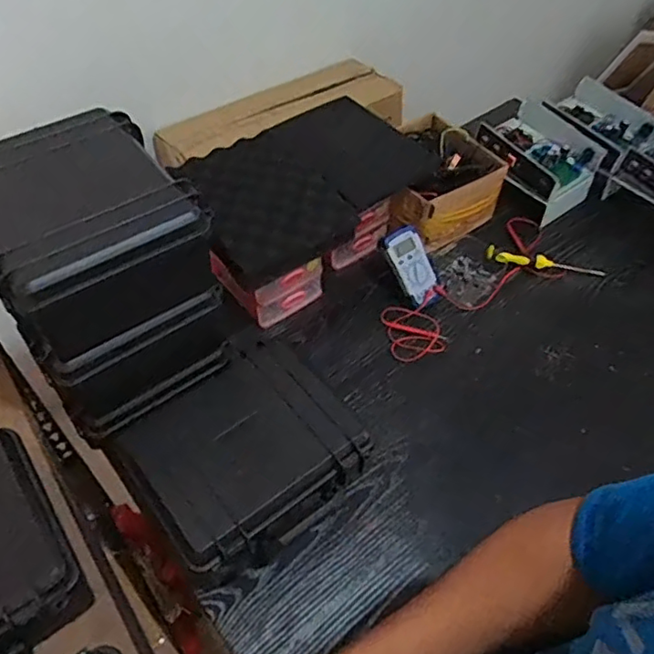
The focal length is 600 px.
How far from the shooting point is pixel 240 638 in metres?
0.727

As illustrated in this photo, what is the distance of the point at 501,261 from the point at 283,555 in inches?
25.54

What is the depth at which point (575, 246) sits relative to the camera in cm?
114.3

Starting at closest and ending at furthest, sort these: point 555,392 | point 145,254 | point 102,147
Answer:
point 145,254, point 102,147, point 555,392

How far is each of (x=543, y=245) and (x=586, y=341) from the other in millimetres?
226

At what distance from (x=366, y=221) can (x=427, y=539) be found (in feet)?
1.810

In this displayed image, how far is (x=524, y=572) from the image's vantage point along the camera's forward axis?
465 mm

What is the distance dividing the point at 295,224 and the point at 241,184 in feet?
0.374

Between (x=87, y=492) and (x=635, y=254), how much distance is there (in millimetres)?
1121

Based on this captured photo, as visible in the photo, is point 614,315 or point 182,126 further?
point 182,126

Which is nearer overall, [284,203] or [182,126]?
[284,203]

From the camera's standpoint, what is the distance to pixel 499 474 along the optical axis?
88.4 cm

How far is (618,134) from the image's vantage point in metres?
1.240

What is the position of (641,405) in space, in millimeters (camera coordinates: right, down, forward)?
(506, 126, 963)

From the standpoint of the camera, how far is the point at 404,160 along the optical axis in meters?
1.099

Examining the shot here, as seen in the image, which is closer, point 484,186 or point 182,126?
point 484,186

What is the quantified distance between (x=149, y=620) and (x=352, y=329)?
549 mm

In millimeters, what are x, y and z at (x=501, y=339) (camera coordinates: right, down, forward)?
(299, 22, 1025)

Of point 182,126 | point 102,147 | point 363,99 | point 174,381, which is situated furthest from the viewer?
point 363,99

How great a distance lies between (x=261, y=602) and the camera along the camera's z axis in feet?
2.472

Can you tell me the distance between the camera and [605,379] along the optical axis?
0.984 m

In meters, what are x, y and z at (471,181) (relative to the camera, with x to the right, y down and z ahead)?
(0.266, -0.270, 1.099)

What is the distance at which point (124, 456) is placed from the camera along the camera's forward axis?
0.741 meters
